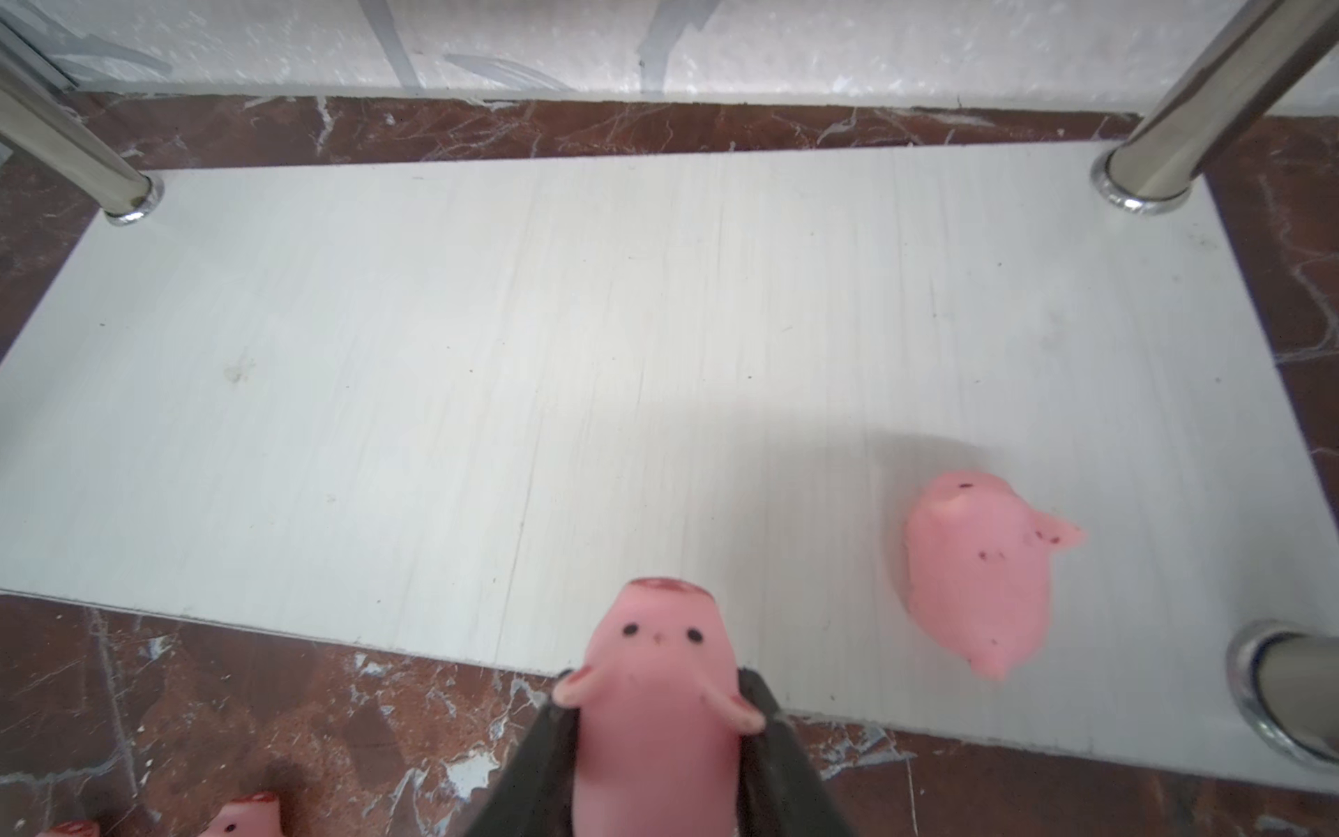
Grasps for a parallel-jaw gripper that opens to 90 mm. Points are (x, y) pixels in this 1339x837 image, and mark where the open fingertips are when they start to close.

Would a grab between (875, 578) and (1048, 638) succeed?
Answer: Yes

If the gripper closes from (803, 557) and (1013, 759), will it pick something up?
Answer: No

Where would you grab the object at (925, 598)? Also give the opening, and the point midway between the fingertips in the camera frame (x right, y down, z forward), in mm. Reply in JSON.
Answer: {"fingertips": [[863, 554], [1075, 588]], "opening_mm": 54, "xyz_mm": [87, 39, 131]}

